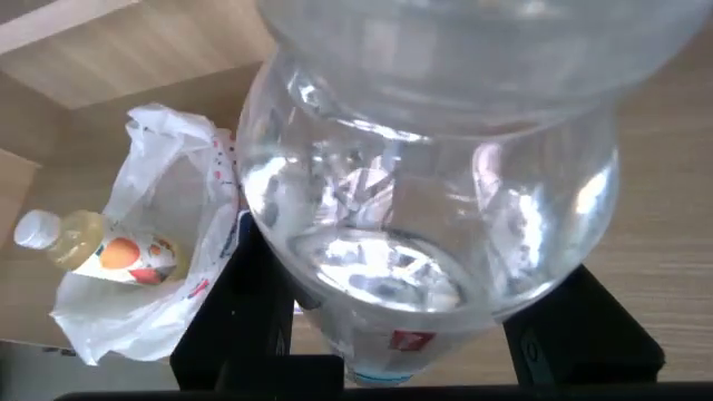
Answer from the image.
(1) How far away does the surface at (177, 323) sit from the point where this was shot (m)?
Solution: 0.438
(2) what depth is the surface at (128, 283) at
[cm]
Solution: 48.5
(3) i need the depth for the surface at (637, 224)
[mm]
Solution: 330
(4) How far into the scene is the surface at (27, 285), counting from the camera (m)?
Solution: 0.622
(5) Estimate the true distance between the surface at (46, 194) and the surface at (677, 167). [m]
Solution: 0.985
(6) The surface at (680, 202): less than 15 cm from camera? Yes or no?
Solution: No
